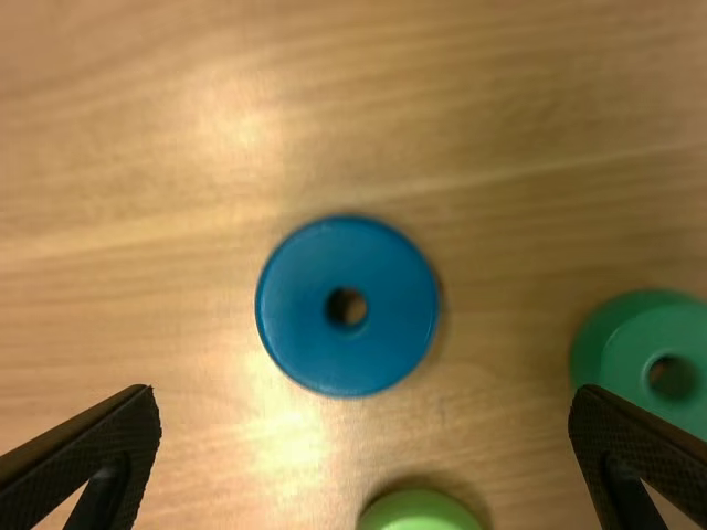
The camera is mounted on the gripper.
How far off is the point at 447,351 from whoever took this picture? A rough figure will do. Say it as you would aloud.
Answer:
One hundred sixty-nine millimetres
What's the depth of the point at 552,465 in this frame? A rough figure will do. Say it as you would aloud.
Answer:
One hundred sixty-eight millimetres
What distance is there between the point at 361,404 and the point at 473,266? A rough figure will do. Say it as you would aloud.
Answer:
Seventy millimetres
